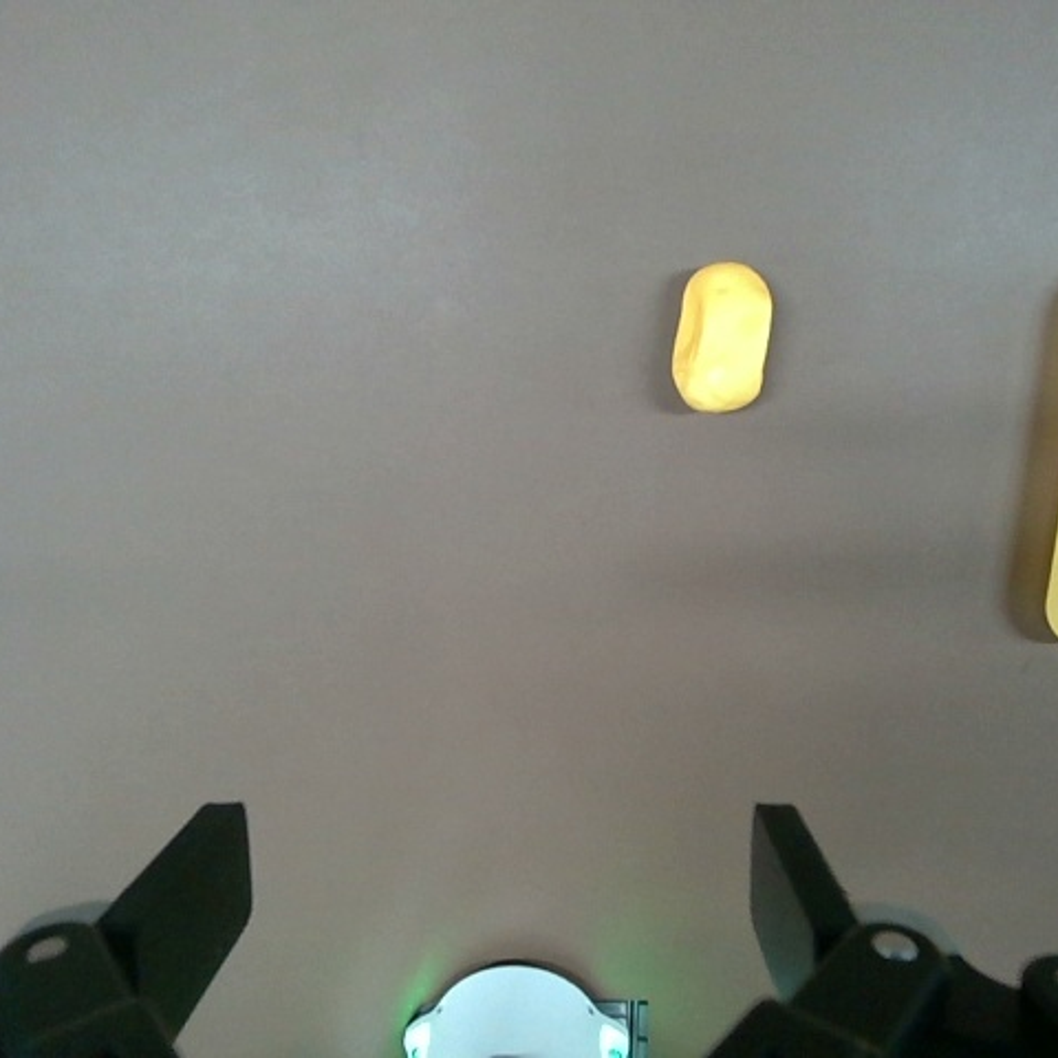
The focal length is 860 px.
- If we cropped this photo down to only its right half, would the yellow potato still be in it?
- yes
- Suppose the yellow potato moved straight down the image without any sideways drift. Would it end up in the left half of the frame?
- no
